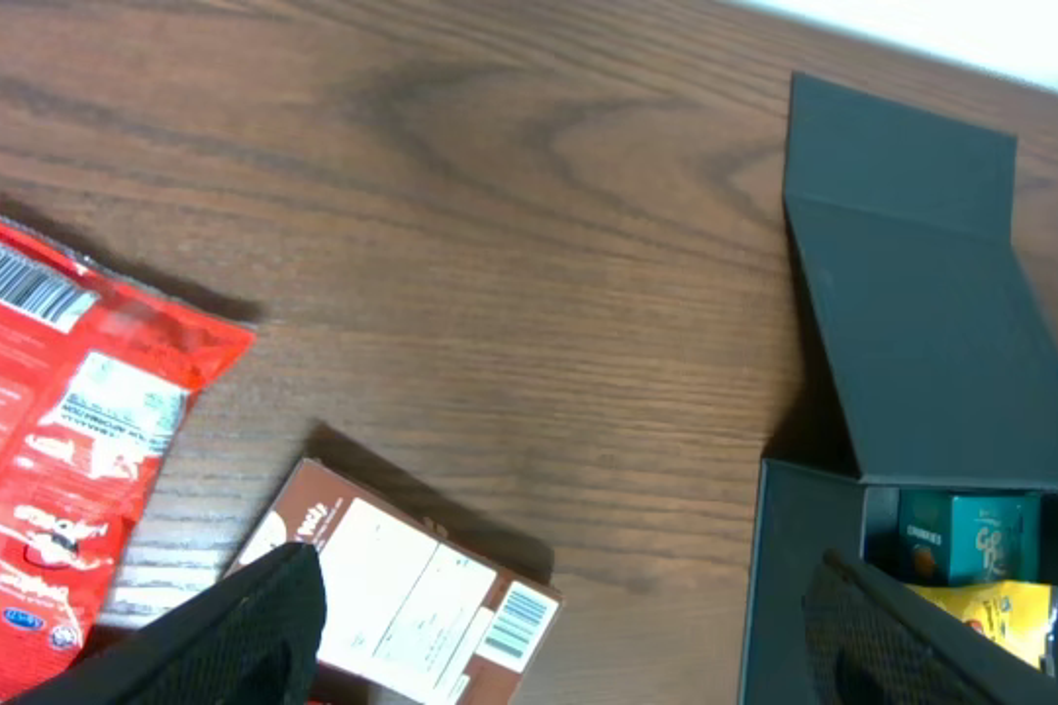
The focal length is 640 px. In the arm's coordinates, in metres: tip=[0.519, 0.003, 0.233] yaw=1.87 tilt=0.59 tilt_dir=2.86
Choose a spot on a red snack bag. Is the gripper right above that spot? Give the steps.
Red snack bag: pixel (73, 361)
Going straight down, the gripper lands at: (394, 431)
Offset right in the image ~ -0.127 m
Offset up in the image ~ 0.033 m
Image right, in the arm's axes = (cos(yaw), sin(yaw)) = (cos(1.87), sin(1.87)) = (-0.295, 0.956)
Image up, in the arm's axes = (-sin(yaw), cos(yaw)) = (-0.956, -0.295)
Move = offset right * image right + offset up * image up = -0.127 * (-0.295, 0.956) + 0.033 * (-0.956, -0.295) = (0.006, -0.131) m
Target = tip + move = (0.519, 0.003) + (0.006, -0.131) = (0.525, -0.128) m
Length of the move = sqrt(0.006**2 + (-0.131)**2) = 0.131 m
Lined up (within 0.02 m)? 0.131 >= 0.02, so no
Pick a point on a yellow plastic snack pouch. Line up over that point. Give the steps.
Yellow plastic snack pouch: pixel (1009, 608)
Going straight down, the gripper lands at: (394, 431)
Offset right in the image ~ 0.347 m
Offset up in the image ~ -0.106 m
Image right, in the arm's axes = (cos(yaw), sin(yaw)) = (cos(1.87), sin(1.87)) = (-0.295, 0.956)
Image up, in the arm's axes = (-sin(yaw), cos(yaw)) = (-0.956, -0.295)
Move = offset right * image right + offset up * image up = 0.347 * (-0.295, 0.956) + (-0.106) * (-0.956, -0.295) = (-0.001, 0.363) m
Target = tip + move = (0.519, 0.003) + (-0.001, 0.363) = (0.518, 0.366) m
Length of the move = sqrt((-0.001)**2 + 0.363**2) = 0.363 m
Lined up before moving (within 0.02 m)? 0.363 >= 0.02, so no
